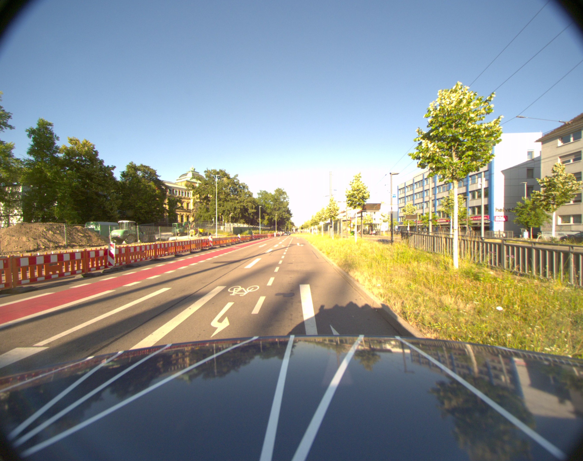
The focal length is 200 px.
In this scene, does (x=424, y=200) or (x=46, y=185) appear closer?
(x=46, y=185)

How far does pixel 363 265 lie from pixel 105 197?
5015cm

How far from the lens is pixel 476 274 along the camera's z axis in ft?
20.2

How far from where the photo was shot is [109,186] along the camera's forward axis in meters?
38.1

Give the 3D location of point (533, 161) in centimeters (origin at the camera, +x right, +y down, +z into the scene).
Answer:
(4504, -1329, 3825)

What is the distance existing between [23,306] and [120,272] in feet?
14.7

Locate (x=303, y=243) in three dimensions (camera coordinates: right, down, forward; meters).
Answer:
(1.36, 1.32, 25.60)

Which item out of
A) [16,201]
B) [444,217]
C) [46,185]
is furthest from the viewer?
[444,217]

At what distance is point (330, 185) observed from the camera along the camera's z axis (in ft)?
95.1

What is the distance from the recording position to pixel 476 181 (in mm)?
42198

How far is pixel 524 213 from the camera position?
29.2 m

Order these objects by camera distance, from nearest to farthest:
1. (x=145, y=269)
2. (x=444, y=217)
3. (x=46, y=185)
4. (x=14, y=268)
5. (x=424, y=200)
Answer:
1. (x=14, y=268)
2. (x=145, y=269)
3. (x=46, y=185)
4. (x=444, y=217)
5. (x=424, y=200)

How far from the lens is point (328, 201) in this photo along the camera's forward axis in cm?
2542

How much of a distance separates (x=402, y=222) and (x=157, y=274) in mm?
77346

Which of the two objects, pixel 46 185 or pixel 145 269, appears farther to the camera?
pixel 46 185

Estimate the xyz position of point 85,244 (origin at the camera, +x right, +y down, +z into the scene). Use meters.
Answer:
(-17.69, 1.02, 17.45)

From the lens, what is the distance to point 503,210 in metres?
38.4

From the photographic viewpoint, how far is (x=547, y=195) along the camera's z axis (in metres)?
15.1

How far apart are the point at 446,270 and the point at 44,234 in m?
25.4

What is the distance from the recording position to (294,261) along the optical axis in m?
11.1

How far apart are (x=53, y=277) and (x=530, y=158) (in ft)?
212

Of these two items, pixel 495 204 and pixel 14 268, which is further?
pixel 495 204

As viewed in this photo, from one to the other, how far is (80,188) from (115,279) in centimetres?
3941
